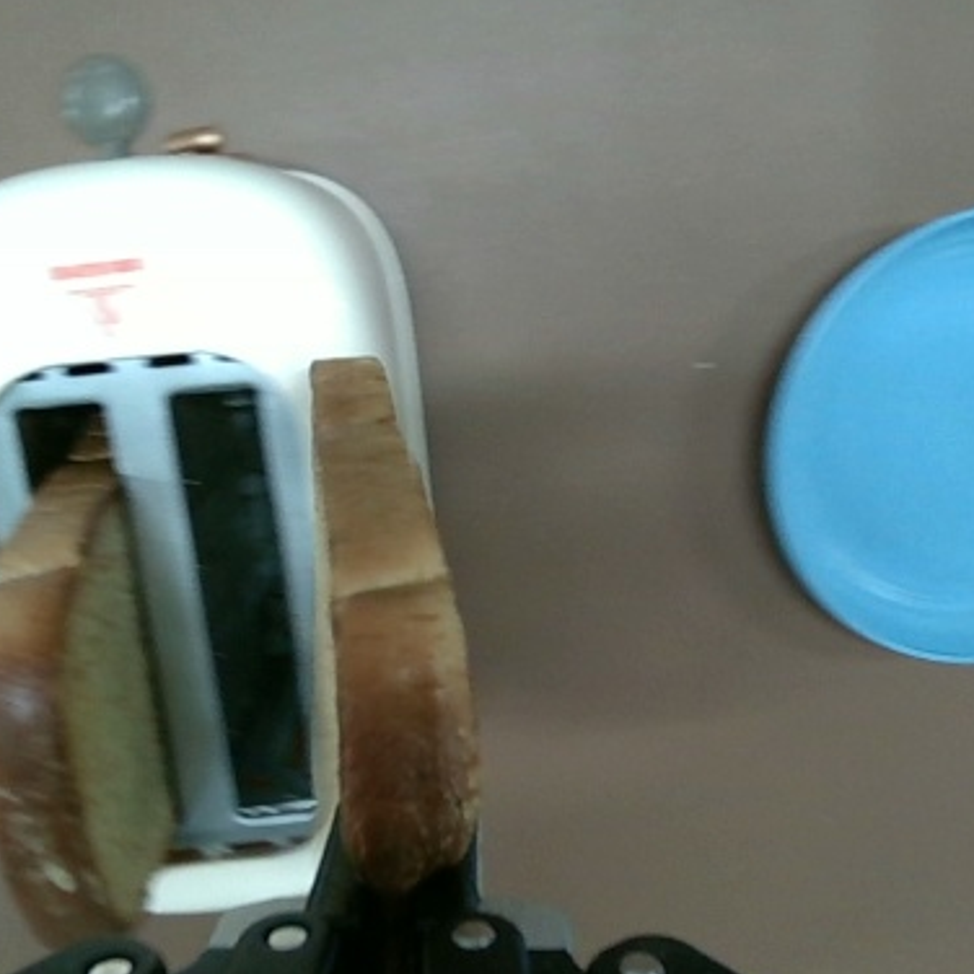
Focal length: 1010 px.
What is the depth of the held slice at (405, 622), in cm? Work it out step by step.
Actual span ≈ 1.6 cm
Opposite edges: (332, 628), (458, 619)
Span in the image = √((458 − 332)² + (628 − 619)²) = 126 px
Distance from the camera = focal length × actual span / span in the image = 1010 × 1.6 / 126 = 12.8 cm
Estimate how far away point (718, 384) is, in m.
0.434
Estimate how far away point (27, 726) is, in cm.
21.0
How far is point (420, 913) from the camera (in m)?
0.126
